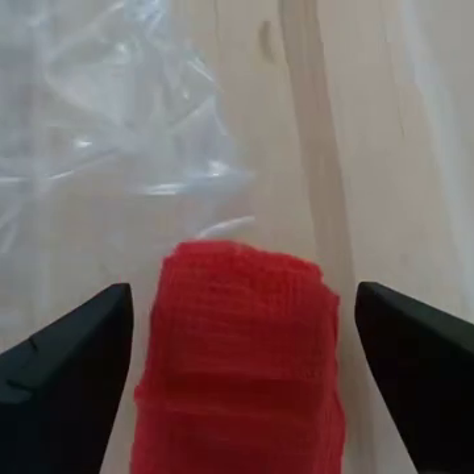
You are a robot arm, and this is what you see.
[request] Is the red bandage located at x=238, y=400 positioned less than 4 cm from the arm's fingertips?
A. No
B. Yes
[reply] B
